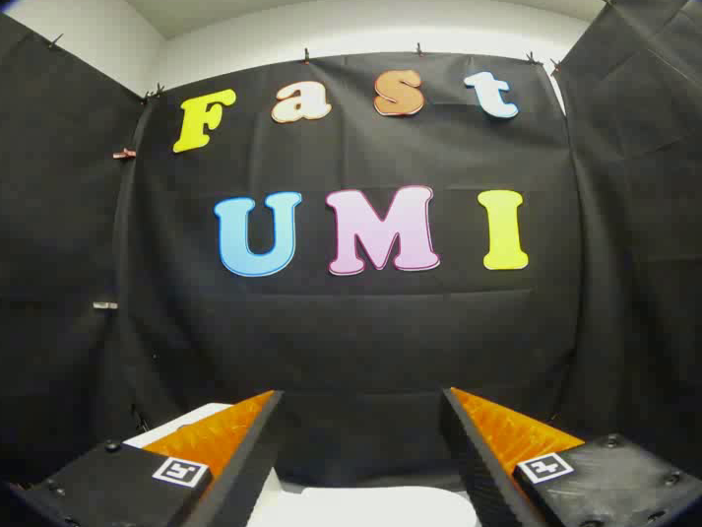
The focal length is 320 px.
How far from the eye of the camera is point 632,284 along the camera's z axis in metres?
0.722

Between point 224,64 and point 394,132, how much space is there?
1.285m

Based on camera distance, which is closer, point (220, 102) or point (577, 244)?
point (577, 244)

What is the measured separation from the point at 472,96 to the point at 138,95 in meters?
2.016

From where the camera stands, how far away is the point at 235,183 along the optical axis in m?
1.194

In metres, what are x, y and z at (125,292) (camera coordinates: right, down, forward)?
(-0.965, 0.142, 1.133)

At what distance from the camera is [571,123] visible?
99.4cm

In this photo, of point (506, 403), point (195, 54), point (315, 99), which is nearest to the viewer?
point (506, 403)

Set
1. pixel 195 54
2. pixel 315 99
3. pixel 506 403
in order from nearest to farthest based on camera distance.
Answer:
pixel 506 403, pixel 315 99, pixel 195 54

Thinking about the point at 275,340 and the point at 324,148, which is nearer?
the point at 275,340

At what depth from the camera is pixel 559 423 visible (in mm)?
868

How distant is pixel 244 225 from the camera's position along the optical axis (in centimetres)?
113.3

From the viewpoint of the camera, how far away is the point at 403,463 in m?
0.924

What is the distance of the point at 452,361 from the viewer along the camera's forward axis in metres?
0.948

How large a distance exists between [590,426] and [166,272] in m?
1.694

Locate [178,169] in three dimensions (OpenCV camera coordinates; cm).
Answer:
(-79.1, -48.4, 126.8)

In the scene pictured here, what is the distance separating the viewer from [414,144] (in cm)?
113.4

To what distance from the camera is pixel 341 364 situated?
98.9cm

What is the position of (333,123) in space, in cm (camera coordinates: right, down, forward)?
(-7.9, -66.0, 121.6)

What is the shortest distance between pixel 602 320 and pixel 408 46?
1.720 m

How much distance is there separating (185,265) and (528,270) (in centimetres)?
122.8

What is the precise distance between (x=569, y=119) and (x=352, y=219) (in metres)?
1.057

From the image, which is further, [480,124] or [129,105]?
[129,105]
